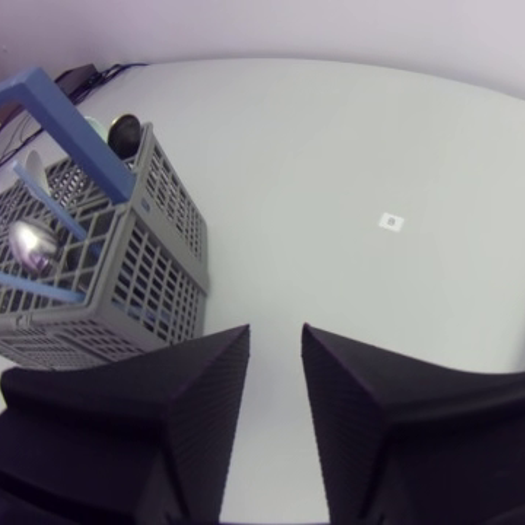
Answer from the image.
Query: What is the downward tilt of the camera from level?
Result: 54 degrees
